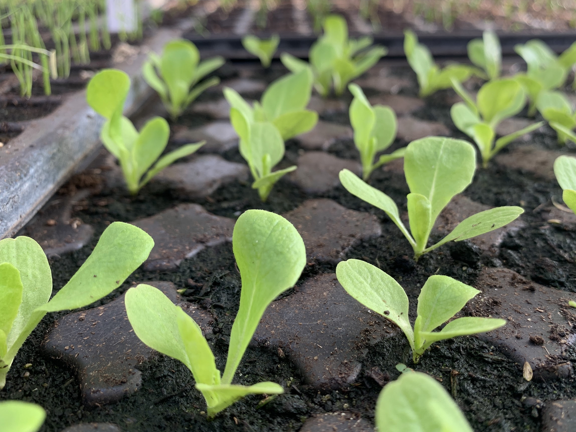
Question: Compare the depth of the spot at pixel column 475, row 274 and the pale green leaf seen at column 261, row 273; which is closer to the camera? Use a full sentence.
Answer: Of the pale green leaf seen at column 261, row 273 and the spot at pixel column 475, row 274, the one nearer the lens is the pale green leaf seen at column 261, row 273.

Question: Compare the depth of the spot at pixel column 31, row 372 and the spot at pixel column 466, row 165; which is closer to the camera? Use a full sentence.
Answer: Of the spot at pixel column 466, row 165 and the spot at pixel column 31, row 372, the one nearer the lens is the spot at pixel column 31, row 372.

Question: Determine whether the spot at pixel column 310, row 374 is positioned at a distance of less than 6 inches from the camera. Yes or no?
Answer: No.

Question: how far the spot at pixel column 475, row 274 from the pale green leaf seen at column 261, row 273
Use a full sentence.
Answer: Between the spot at pixel column 475, row 274 and the pale green leaf seen at column 261, row 273, the distance is 3.0 inches.

Question: Q: distance between the spot at pixel column 31, row 372 and the spot at pixel column 466, row 165? Use a full sentence.
Answer: The vector from the spot at pixel column 31, row 372 to the spot at pixel column 466, row 165 has a length of 5.3 inches.

